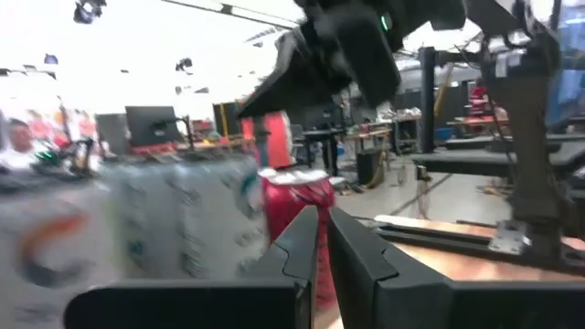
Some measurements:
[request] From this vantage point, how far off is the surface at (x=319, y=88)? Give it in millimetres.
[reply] That's 226 millimetres.
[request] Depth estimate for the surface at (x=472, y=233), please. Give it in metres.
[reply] 0.72 metres, roughly.
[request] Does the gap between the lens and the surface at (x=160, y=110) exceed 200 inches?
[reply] no
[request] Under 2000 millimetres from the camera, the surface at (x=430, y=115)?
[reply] yes
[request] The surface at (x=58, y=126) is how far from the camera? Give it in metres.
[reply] 3.16 metres from the camera.
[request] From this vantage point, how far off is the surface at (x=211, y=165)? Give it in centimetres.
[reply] About 19 centimetres from the camera.
